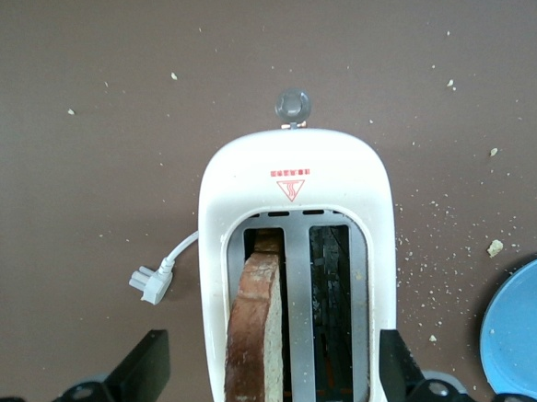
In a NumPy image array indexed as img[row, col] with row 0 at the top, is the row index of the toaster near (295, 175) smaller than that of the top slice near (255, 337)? yes
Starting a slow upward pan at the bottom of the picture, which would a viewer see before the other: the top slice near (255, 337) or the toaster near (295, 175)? the top slice
